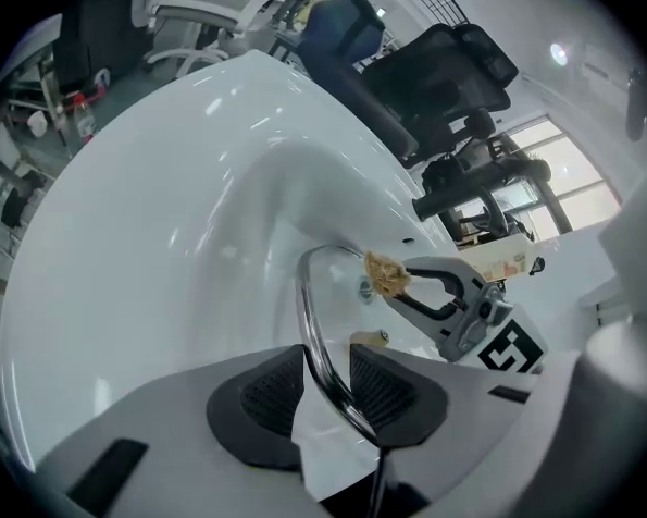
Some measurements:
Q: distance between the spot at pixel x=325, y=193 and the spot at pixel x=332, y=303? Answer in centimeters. Approximately 16.4 cm.
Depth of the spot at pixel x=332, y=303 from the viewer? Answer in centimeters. About 25.5 cm.
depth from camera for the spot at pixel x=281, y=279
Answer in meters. I'd say 0.206 m.
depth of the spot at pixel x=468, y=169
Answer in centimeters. I'd say 97.1 cm.
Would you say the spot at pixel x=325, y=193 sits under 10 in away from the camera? Yep
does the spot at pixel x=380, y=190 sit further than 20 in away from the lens Nope
